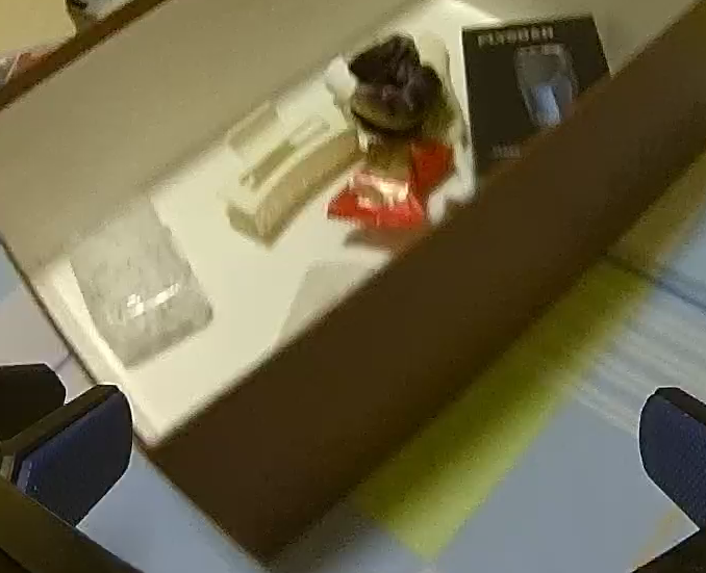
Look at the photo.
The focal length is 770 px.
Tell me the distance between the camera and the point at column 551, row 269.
0.318 m
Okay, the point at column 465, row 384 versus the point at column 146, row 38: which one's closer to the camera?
the point at column 465, row 384
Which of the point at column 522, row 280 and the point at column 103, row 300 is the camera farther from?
the point at column 103, row 300
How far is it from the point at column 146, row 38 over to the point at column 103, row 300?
0.140 m
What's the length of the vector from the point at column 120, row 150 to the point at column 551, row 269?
0.239 m
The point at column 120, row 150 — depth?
0.410 m
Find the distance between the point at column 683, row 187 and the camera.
0.365 m
